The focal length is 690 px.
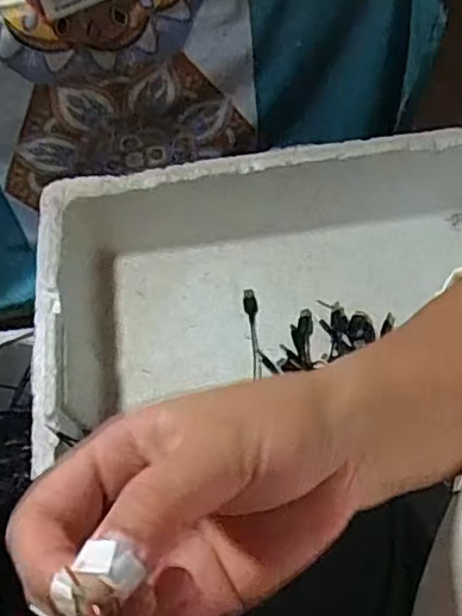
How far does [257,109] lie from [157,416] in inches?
25.89

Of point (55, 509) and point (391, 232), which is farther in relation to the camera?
point (391, 232)

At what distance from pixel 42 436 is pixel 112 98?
0.371m

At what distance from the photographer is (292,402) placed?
248mm

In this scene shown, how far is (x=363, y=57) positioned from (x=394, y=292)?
0.942 feet

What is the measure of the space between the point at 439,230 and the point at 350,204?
127 millimetres

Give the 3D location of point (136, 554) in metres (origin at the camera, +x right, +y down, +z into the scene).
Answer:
(-0.025, 0.067, 0.196)

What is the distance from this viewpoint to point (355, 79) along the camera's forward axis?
0.827 meters

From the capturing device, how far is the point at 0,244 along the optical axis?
2.994ft

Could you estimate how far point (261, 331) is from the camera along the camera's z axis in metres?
0.845

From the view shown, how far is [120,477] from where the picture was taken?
239mm

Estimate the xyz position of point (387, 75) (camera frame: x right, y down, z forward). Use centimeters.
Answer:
(19.4, -28.7, 82.8)

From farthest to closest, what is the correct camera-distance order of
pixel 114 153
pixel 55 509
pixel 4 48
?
pixel 114 153
pixel 4 48
pixel 55 509

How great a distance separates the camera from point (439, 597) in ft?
0.960

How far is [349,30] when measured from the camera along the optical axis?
777mm

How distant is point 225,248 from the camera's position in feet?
2.910

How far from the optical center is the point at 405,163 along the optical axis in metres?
0.787

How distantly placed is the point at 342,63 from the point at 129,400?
471 mm

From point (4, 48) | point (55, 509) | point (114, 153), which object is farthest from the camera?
point (114, 153)

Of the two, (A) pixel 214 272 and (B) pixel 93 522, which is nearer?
(B) pixel 93 522

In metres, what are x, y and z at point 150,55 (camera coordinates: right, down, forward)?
(-0.084, -0.273, 0.748)

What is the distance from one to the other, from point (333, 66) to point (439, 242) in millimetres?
259
